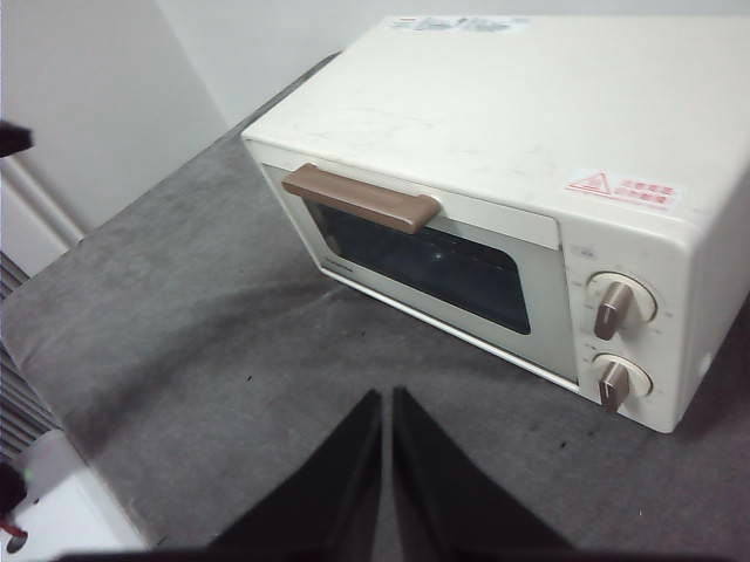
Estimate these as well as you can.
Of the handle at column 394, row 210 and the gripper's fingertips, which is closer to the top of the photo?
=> the handle at column 394, row 210
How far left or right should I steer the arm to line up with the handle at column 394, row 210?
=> right: 0.006m
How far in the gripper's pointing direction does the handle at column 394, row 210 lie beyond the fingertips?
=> 0.225m
